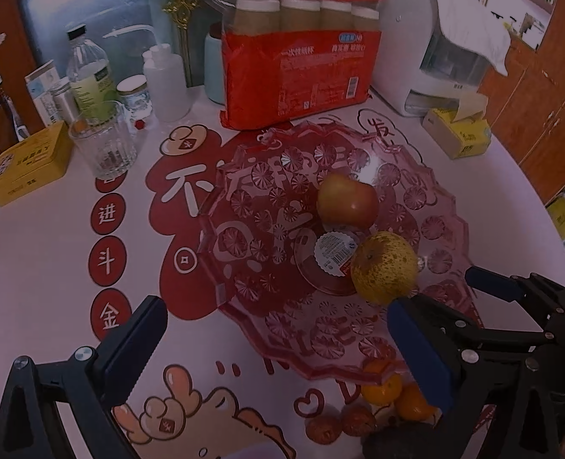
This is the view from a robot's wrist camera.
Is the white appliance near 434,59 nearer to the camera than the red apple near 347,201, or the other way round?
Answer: the red apple
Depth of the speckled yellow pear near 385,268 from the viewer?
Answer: approx. 8.5 inches
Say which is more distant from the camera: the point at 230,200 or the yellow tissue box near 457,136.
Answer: the yellow tissue box near 457,136
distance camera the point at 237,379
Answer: approx. 8.4 inches
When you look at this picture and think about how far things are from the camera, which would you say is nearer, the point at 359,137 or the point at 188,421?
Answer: the point at 188,421
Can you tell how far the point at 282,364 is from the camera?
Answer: approx. 8.8 inches
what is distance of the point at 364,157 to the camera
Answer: approx. 12.0 inches
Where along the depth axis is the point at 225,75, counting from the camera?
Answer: approx. 11.8 inches
